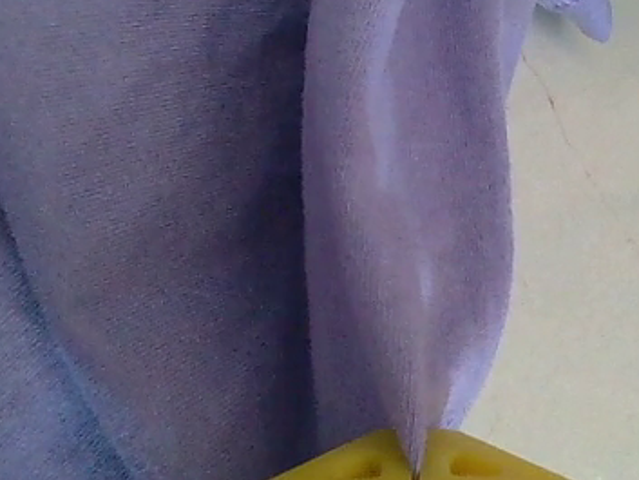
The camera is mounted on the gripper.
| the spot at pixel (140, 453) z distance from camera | 107 mm. |
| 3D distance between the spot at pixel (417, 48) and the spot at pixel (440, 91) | 9 mm. |
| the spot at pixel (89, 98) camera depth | 109 mm. |
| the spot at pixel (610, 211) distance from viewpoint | 193 mm. |
